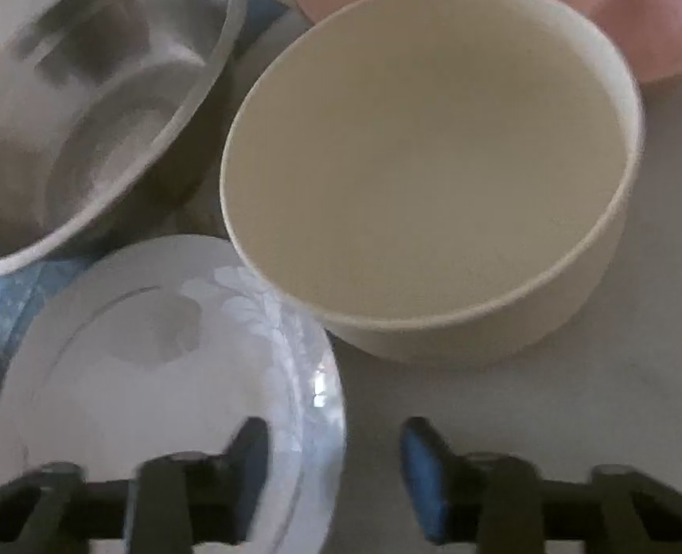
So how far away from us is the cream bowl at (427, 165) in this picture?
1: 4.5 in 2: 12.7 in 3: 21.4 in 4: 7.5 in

4

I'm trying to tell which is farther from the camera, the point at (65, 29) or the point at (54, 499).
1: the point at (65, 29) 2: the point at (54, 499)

1

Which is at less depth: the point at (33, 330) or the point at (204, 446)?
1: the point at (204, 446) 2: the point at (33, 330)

1

